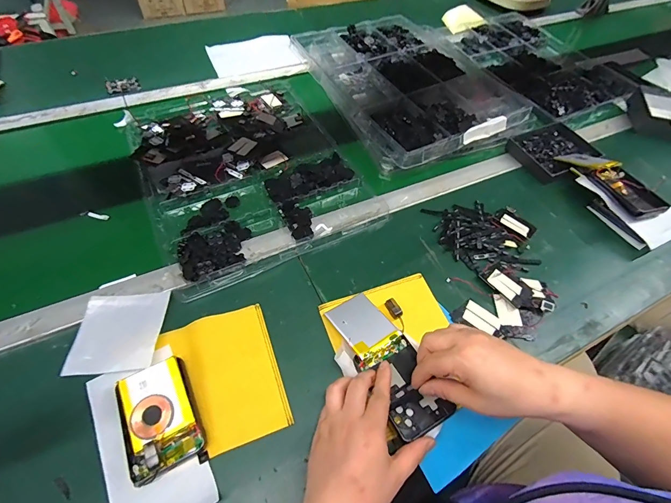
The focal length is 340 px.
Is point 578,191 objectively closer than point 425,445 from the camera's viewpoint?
No

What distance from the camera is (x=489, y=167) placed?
632 mm

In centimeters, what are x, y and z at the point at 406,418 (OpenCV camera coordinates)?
(7.6, 18.0, 36.3)

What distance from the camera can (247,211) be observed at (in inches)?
20.68

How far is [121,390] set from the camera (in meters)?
0.361

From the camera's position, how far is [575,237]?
1.786 ft

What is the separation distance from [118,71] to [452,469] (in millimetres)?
1058

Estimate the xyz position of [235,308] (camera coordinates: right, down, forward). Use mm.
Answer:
(-130, 74, 437)

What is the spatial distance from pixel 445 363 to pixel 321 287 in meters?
0.194

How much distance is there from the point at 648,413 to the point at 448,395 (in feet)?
0.559

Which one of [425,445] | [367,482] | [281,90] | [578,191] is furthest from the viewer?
[281,90]

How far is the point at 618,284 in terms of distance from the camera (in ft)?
1.609

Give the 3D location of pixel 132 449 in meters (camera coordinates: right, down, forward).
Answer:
(-0.202, 0.198, 0.335)

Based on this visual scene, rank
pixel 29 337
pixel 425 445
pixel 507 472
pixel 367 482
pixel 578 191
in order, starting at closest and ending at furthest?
pixel 367 482 < pixel 425 445 < pixel 29 337 < pixel 507 472 < pixel 578 191

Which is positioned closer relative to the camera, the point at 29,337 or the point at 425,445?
the point at 425,445

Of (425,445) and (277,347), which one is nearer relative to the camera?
(425,445)

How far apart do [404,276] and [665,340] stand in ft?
2.079

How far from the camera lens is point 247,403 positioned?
0.373m

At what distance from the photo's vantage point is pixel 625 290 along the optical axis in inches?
19.10

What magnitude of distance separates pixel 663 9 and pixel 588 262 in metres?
1.561

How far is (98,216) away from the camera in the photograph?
0.511 m

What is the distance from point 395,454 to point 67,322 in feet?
1.363

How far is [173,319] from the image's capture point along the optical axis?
0.419 m
